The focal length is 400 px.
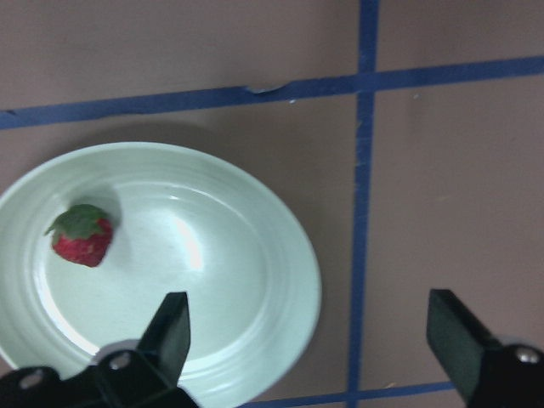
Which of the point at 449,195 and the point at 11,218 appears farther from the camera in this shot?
the point at 449,195

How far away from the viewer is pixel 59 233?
0.682ft

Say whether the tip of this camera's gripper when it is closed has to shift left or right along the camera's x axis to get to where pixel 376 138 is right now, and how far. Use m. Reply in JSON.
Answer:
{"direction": "right", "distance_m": 0.044}

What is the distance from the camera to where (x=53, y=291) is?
24.5 cm

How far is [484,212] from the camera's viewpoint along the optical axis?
25.0cm

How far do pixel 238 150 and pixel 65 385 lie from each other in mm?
148

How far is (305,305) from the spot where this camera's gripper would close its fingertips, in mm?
93

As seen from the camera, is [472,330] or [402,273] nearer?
[472,330]

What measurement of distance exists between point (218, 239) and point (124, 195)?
58 mm

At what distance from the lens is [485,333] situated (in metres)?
0.111

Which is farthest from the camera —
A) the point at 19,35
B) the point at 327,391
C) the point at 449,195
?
the point at 327,391

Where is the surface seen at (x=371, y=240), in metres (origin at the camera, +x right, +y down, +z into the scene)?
(0.059, 0.024, 0.253)

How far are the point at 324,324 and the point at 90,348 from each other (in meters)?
0.159

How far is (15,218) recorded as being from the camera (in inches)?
8.36

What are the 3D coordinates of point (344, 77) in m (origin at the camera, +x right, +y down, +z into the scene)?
(0.035, -0.066, 0.209)

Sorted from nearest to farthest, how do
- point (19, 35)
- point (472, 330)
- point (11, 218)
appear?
point (472, 330)
point (19, 35)
point (11, 218)

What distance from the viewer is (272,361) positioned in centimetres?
26.6

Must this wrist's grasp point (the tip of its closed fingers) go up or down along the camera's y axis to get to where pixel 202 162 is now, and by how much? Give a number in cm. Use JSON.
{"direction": "up", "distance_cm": 5.9}

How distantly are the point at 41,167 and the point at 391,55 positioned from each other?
18.5 centimetres

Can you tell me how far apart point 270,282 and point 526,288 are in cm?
18.2

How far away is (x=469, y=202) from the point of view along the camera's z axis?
9.69 inches

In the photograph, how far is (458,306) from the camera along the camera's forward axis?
127mm

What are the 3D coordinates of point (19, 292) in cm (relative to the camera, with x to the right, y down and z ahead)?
(-15.5, 5.4, 23.7)

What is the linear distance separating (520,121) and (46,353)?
12.69 inches

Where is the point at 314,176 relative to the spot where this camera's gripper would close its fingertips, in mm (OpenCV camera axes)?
(10, -54, 72)

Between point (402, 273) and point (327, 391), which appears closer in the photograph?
point (402, 273)

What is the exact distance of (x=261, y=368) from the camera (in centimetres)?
26.9
